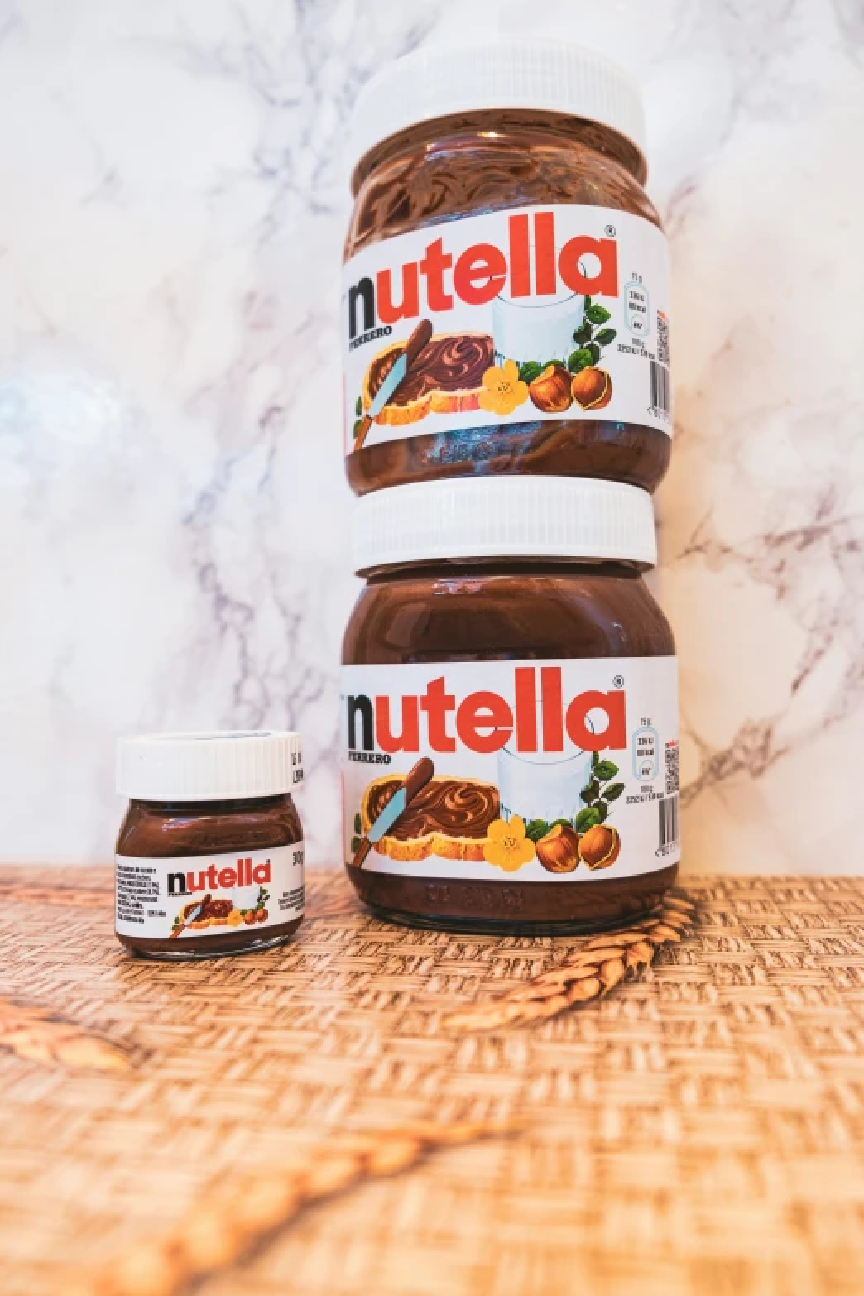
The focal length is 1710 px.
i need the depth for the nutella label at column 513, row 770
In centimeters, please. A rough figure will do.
Estimated at 42 centimeters.
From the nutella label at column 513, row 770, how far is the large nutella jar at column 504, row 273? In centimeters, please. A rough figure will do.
They're about 12 centimeters apart.
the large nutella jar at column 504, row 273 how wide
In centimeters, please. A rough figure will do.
8 centimeters, roughly.
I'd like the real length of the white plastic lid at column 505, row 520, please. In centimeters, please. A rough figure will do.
around 7 centimeters
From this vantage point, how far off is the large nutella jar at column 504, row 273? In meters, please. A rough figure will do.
I'd estimate 0.43 meters.
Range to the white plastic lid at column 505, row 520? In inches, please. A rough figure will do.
Its depth is about 17 inches.
